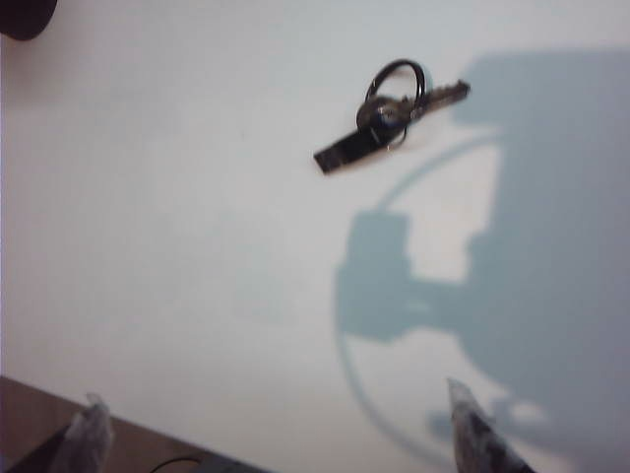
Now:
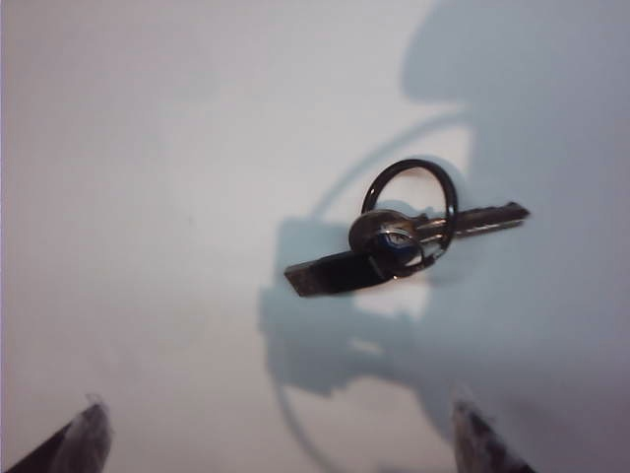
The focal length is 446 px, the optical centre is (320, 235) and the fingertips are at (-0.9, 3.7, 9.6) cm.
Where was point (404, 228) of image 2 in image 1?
[392, 107]
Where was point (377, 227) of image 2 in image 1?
[375, 107]
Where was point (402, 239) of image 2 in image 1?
[391, 116]
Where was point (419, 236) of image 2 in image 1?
[402, 112]
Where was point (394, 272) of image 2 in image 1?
[386, 135]
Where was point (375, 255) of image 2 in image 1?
[375, 127]
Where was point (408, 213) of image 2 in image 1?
[394, 98]
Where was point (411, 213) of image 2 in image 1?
[397, 98]
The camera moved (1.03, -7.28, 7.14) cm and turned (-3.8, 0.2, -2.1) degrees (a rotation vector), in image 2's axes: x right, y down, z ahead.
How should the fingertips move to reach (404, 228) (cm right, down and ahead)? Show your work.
In image 1: (392, 107)
Lens distortion: small
With the camera's turn undone = (392, 107) rotated by (3.8, -0.2, 2.1) degrees = (397, 77)
Parallax in y = 77 - 228 = -151 px
Pixels from centre = 77 - 235 = -158 px
Depth = (focal length * move down - pixels from centre * move ahead) / parallax = (446 * (-7.28) - (-158) * 7.14) / (-151) = (-3246.88 - (-1128.12)) / (-151) = -2118.76 / (-151) = 14.0 cm
Right of the camera = (x - centre x) * depth / focal length = (404 - 320) * 14.0 / 446 = 2.6 cm
Down from the camera = (y - centre y) * depth / focal length = (228 - 235) * 14.0 / 446 = -0.2 cm
From the fingertips = (right, down, depth) - fingertips = (2.6, -0.2, 14.0) - (-0.9, 3.7, 9.6) = (3.5, -3.9, 4.4) cm
If I closed now, would that point be between the fingertips? no
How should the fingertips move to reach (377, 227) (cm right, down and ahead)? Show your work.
In image 1: (375, 107)
Lens distortion: small
With the camera's turn undone = (375, 107) rotated by (3.8, -0.2, 2.1) degrees = (380, 77)
Parallax in y = 77 - 227 = -150 px
Pixels from centre = 77 - 235 = -158 px
Depth = (focal length * move down - pixels from centre * move ahead) / parallax = (446 * (-7.28) - (-158) * 7.14) / (-150) = (-3246.88 - (-1128.12)) / (-150) = -2118.76 / (-150) = 14.1 cm
Right of the camera = (x - centre x) * depth / focal length = (377 - 320) * 14.1 / 446 = 1.8 cm
Down from the camera = (y - centre y) * depth / focal length = (227 - 235) * 14.1 / 446 = -0.3 cm
From the fingertips = (right, down, depth) - fingertips = (1.8, -0.3, 14.1) - (-0.9, 3.7, 9.6) = (2.7, -4.0, 4.5) cm
If I closed now, would that point be between the fingertips? no
